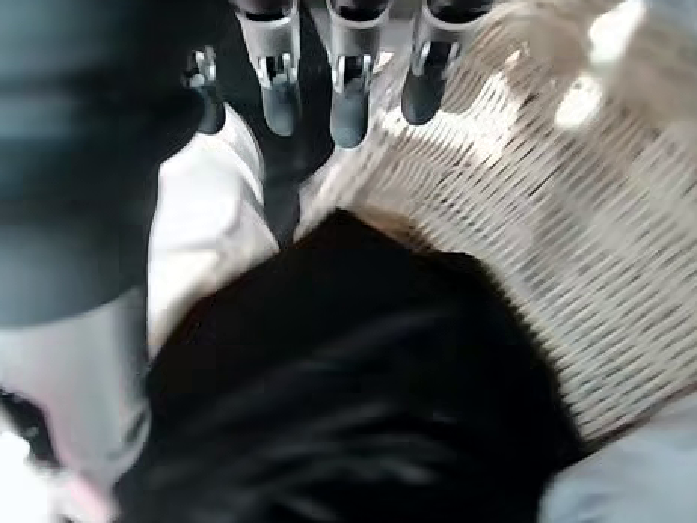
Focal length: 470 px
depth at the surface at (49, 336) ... 6.3 centimeters
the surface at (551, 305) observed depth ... 31.0 centimeters
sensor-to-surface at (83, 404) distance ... 7.1 centimeters
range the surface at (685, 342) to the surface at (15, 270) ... 31.9 centimeters
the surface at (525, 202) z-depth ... 31.5 centimeters
